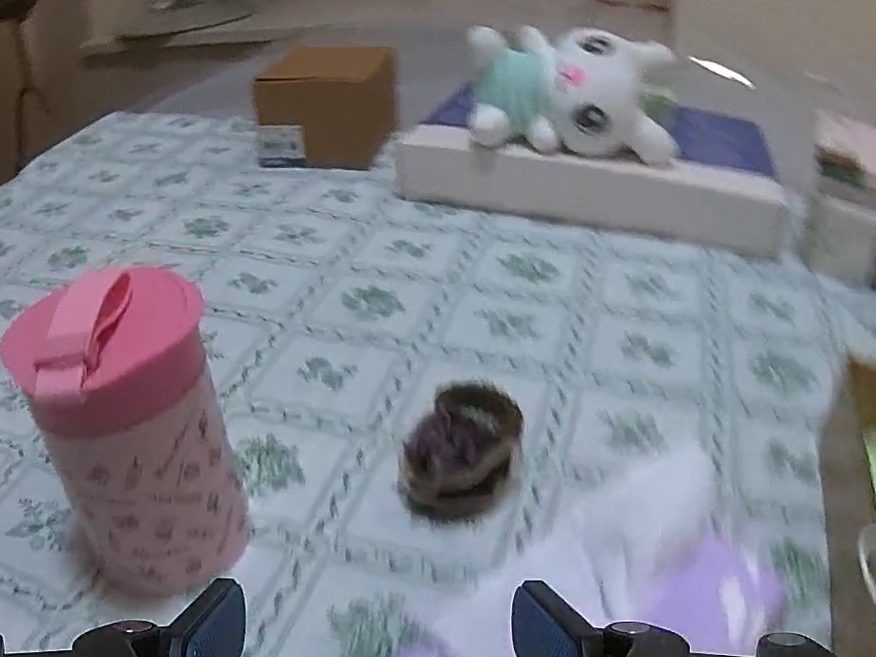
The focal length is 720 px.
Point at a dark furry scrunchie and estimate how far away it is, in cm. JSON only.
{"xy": [462, 447], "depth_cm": 35.8}
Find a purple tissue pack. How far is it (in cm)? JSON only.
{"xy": [712, 598], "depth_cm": 23.7}
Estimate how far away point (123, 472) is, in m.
0.287
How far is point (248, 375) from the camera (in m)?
0.464
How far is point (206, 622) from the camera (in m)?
0.108
